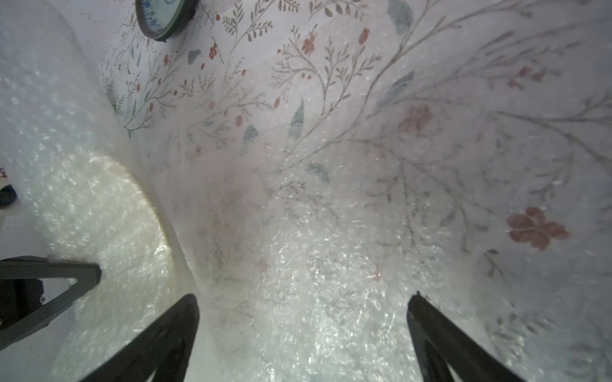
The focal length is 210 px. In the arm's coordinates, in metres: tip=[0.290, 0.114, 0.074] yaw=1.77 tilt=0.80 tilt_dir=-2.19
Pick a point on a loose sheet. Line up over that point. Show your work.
Loose sheet: at (331, 264)
Where the gripper would land: (358, 274)
Offset right in the image ≈ -0.021 m
Offset up in the image ≈ 0.003 m
Image right, in the arm's axes = (cos(yaw), sin(yaw)) = (cos(1.77), sin(1.77)) = (-0.198, 0.980)
Image up, in the arm's axes = (-sin(yaw), cos(yaw)) = (-0.980, -0.198)
Move = offset right × image right + offset up × image up = -0.021 × (-0.198, 0.980) + 0.003 × (-0.980, -0.198) = (0.001, -0.021) m
Goal = tip + move = (0.290, 0.114) + (0.001, -0.021) = (0.291, 0.093) m
Distance to move = √(0.001² + (-0.021)²) = 0.021 m
Lined up before the move (within 0.02 m)? 0.021 ≥ 0.02, so no
